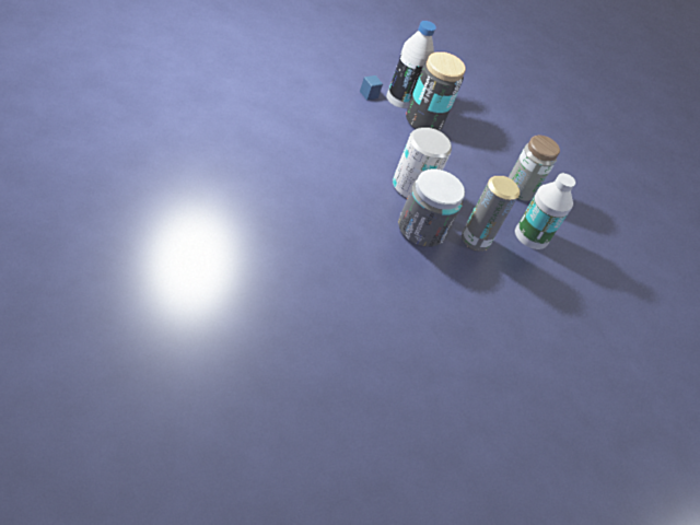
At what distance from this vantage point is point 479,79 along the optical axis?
170.5 cm

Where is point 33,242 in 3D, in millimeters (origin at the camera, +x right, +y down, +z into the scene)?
(-453, -29, 1138)

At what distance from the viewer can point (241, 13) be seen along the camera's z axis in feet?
5.38

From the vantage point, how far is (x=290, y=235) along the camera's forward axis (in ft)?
4.17

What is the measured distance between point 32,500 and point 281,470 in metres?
0.29

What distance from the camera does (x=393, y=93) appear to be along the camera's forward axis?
1555mm

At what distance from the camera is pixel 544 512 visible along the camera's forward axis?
1.06 meters

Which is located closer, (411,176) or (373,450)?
(373,450)

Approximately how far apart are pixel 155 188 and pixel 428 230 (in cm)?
44.2

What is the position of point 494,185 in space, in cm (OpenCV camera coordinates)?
(23.1, -12.3, 126.8)

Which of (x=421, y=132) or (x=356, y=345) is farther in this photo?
(x=421, y=132)

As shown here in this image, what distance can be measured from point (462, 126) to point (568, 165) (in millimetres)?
225

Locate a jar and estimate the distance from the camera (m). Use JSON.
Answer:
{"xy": [431, 208], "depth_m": 1.264}

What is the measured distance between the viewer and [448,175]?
51.21 inches

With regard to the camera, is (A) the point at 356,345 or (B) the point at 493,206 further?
(B) the point at 493,206

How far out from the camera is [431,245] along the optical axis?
1.32 meters

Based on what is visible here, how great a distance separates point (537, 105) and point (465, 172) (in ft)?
1.06

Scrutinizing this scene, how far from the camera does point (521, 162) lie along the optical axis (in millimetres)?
1427

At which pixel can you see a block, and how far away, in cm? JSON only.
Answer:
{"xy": [371, 88], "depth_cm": 153.2}
